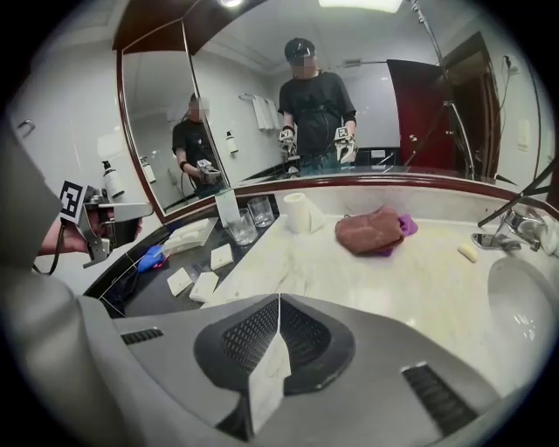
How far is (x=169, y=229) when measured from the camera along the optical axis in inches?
21.96

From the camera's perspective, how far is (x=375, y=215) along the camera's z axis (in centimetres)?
30.0

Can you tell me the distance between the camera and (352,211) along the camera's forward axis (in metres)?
0.382

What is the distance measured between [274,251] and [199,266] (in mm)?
238

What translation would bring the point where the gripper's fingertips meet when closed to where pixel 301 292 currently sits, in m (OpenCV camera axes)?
(0.045, 0.068, 0.121)

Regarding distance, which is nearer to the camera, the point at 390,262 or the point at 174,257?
the point at 390,262

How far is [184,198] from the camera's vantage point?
60.59 inches

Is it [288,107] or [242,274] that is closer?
[242,274]

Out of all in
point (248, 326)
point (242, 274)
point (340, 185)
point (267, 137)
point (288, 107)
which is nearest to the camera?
point (248, 326)

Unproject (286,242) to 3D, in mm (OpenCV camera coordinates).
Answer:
(17, 45, 368)

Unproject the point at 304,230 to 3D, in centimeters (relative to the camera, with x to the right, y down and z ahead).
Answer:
(6.9, 1.3, 38.3)

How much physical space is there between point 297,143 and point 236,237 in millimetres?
843

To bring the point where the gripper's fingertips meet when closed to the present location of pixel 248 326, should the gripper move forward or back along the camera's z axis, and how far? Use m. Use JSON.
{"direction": "back", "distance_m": 0.042}

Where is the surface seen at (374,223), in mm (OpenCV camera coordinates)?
(226, -8, 281)

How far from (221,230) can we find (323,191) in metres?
0.432

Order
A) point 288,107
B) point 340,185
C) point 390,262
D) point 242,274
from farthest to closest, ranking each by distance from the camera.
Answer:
1. point 288,107
2. point 340,185
3. point 242,274
4. point 390,262

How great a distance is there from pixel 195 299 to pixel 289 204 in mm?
325

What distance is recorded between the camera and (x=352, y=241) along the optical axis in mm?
275

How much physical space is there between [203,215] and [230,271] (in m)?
0.399

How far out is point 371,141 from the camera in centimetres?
167.7

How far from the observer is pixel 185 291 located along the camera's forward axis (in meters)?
0.276

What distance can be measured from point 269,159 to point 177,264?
52.00 inches

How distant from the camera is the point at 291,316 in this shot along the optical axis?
81mm

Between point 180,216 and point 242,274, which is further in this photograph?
point 180,216

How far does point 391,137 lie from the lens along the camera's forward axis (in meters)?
1.478

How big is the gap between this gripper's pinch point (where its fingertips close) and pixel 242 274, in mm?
219

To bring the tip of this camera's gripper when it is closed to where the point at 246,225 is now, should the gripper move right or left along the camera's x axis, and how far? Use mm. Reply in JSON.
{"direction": "left", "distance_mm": 96}
